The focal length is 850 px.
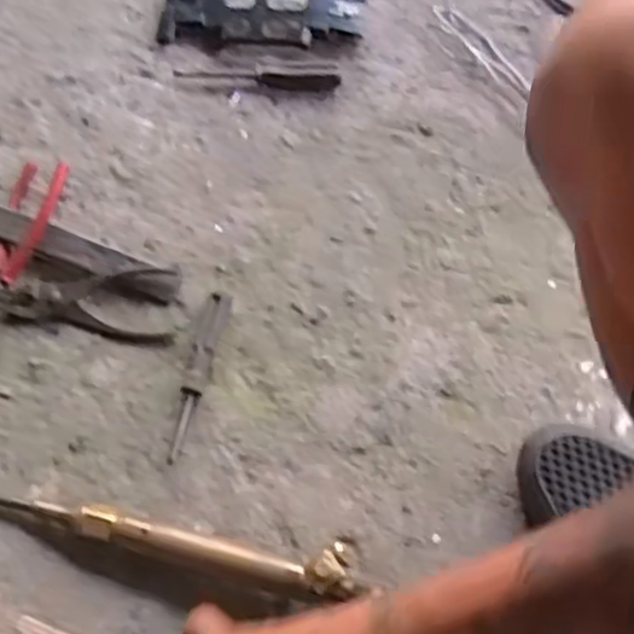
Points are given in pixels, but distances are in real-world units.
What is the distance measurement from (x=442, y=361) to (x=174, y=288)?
0.786ft

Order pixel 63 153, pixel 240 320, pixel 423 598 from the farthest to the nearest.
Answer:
pixel 63 153 > pixel 240 320 > pixel 423 598

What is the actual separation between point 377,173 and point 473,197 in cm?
9.2

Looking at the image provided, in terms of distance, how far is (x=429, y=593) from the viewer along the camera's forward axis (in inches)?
13.29

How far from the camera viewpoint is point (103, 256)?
0.751 metres

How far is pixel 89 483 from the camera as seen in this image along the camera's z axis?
0.674 metres

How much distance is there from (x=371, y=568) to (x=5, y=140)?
0.530 m

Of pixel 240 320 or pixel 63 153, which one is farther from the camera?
pixel 63 153

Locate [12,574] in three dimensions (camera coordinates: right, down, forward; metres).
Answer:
(-0.230, 0.194, 0.646)

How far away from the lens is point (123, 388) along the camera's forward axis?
0.705m

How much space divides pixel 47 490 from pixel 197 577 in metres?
0.145

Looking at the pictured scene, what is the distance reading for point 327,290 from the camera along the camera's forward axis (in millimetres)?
740

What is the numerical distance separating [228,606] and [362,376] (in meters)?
0.209

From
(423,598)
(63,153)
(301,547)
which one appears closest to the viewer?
(423,598)

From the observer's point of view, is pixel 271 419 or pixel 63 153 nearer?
pixel 271 419

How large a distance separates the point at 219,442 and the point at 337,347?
0.127 m

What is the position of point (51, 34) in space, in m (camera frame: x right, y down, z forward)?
(-0.276, -0.294, 0.882)

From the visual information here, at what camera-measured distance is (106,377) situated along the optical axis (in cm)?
71.1

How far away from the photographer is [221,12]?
855 millimetres

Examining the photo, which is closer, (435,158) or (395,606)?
(395,606)

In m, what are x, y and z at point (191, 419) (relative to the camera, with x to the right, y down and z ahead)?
(-0.101, 0.082, 0.682)

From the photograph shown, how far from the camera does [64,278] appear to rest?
74.8 centimetres

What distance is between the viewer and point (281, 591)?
602 mm
